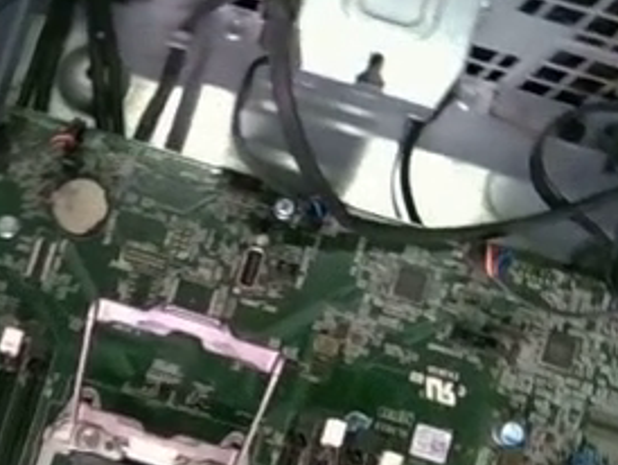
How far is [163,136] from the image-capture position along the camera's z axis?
1.140 ft

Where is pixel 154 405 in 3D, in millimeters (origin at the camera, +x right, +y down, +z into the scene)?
(-55, 61, 312)

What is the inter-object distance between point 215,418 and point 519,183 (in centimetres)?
14.8

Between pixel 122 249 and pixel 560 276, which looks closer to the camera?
pixel 122 249

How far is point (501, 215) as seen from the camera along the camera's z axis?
361 millimetres

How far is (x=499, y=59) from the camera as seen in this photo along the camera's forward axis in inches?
13.59

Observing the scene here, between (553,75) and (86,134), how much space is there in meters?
0.169

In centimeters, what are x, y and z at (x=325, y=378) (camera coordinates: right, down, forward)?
(0.6, 5.2, 32.3)

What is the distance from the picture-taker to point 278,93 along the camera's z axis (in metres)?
0.274

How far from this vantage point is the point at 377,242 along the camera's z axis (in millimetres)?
338

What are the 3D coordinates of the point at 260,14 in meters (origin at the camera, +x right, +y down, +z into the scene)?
(-0.020, -0.082, 0.355)

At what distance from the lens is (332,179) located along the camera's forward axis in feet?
1.165

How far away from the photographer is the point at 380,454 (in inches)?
12.02

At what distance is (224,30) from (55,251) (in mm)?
109

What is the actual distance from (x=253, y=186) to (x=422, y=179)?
0.226 feet

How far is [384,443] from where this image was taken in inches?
12.50

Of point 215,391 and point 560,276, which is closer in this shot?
point 215,391

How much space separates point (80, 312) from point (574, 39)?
0.189 m

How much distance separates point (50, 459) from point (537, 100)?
22.7cm

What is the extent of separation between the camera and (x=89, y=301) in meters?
0.315
